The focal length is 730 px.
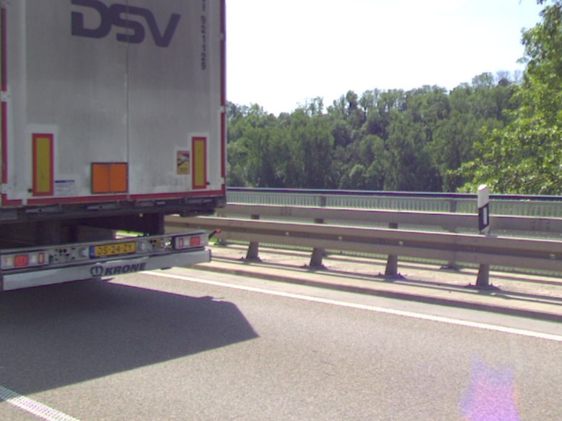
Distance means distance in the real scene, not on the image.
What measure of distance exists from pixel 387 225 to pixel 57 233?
4.99m

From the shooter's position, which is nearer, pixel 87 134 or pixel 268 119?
pixel 87 134

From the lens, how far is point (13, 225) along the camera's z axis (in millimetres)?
7494

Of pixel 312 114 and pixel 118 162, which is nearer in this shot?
pixel 118 162

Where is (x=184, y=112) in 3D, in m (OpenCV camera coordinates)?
(-0.81, -0.82, 6.38)

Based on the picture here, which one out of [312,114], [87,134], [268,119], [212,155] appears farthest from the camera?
[312,114]

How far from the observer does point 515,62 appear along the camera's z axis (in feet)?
97.4

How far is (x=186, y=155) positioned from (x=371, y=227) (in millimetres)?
4671

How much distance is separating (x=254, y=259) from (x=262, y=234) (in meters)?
3.50

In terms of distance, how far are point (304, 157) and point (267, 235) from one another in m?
0.87

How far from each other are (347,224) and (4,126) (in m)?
4.28

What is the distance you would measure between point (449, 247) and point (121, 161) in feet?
12.7

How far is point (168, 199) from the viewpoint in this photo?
638cm

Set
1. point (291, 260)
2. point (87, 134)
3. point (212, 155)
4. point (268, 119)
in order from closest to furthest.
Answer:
point (87, 134) < point (212, 155) < point (268, 119) < point (291, 260)

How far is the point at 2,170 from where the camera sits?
672cm

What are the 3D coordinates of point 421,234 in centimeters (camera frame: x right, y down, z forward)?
(163, 27, 845)

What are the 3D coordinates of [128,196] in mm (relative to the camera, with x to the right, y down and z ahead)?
(-1214, -118, 6125)

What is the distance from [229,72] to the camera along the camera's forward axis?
6.77 metres

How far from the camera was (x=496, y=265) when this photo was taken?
9.08 metres

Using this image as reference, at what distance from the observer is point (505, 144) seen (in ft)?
75.7

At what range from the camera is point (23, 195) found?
6.50 m

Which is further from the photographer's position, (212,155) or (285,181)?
(285,181)

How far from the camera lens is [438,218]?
858 centimetres
